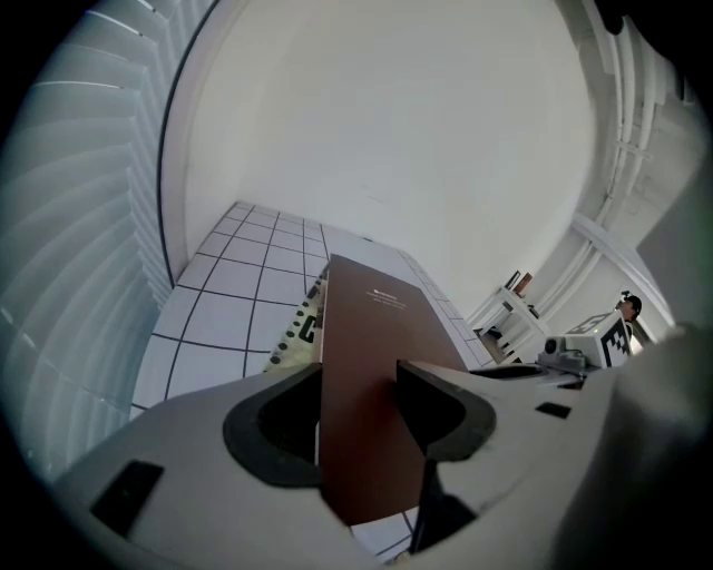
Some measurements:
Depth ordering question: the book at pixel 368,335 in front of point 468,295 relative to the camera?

yes

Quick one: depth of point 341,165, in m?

0.380 m

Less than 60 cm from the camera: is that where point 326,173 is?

yes

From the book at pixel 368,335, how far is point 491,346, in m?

3.208 m

